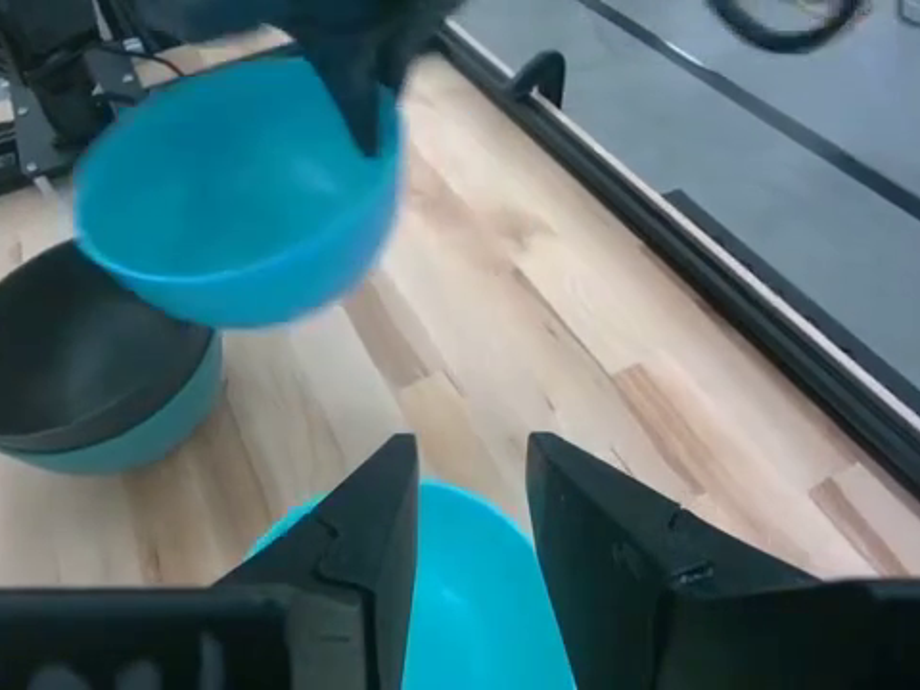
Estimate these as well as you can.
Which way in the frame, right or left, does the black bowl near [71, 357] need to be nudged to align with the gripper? Right
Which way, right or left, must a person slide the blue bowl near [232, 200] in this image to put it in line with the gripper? Right
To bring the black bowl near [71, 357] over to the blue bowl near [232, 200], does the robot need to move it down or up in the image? Up
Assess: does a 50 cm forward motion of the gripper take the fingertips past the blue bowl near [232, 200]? Yes
